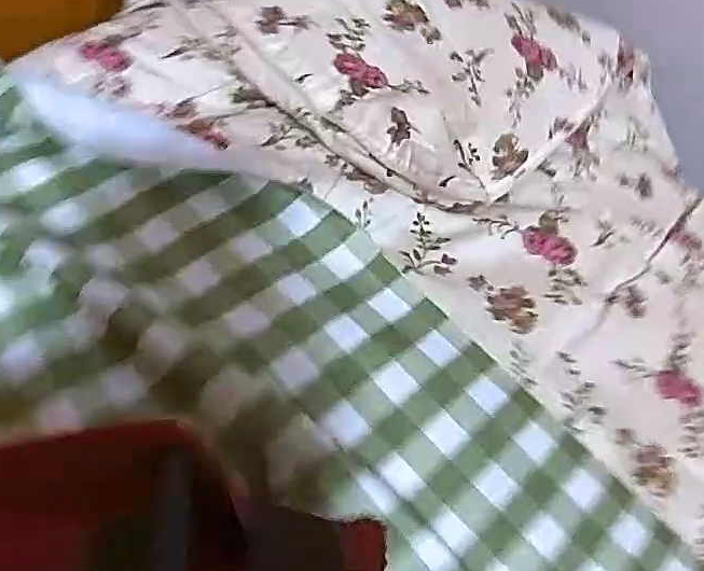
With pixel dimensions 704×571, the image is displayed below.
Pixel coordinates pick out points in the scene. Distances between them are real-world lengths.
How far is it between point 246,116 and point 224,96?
1.9 centimetres

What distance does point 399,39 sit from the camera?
350 millimetres

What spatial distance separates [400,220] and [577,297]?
0.316 feet

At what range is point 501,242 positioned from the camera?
12.95 inches

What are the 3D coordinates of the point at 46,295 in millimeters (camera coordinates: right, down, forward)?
(-120, 4, 244)

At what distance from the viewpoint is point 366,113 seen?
331 millimetres

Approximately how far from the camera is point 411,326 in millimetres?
284

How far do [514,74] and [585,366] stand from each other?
0.550 ft

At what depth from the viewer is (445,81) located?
34.5 cm

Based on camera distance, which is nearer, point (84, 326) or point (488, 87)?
point (84, 326)

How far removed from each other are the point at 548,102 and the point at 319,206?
158mm

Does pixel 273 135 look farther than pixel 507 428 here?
Yes

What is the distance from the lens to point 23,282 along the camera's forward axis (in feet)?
0.80

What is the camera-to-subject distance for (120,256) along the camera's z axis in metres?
0.25

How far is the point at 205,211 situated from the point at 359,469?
0.13 metres

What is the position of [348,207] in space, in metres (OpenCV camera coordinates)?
(-0.001, -0.037, 0.312)

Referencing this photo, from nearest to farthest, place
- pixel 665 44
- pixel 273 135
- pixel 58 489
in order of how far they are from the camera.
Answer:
pixel 58 489 → pixel 273 135 → pixel 665 44

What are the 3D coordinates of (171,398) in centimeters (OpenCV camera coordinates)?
(-6.5, 4.1, 23.3)

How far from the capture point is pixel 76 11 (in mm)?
348

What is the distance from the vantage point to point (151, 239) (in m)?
0.26

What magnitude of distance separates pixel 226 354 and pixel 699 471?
8.70 inches

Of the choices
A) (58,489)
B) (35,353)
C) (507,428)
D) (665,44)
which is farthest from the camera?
(665,44)
